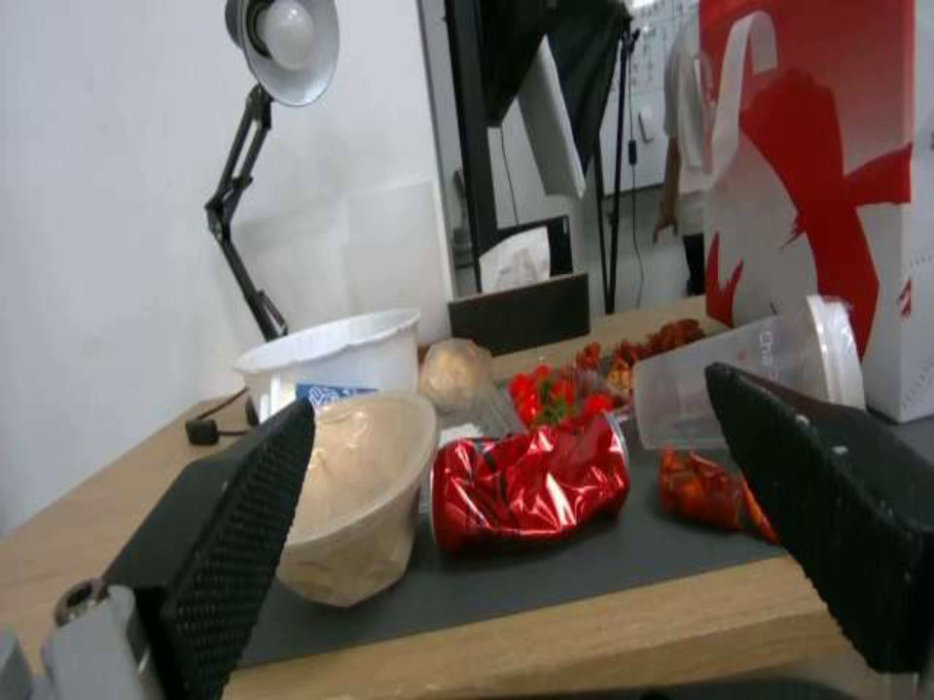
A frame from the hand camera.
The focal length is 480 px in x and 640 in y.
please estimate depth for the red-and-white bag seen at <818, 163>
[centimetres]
38.5 cm
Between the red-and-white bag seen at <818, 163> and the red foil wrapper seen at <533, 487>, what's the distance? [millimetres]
311 mm
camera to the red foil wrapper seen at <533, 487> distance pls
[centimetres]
31.5 cm
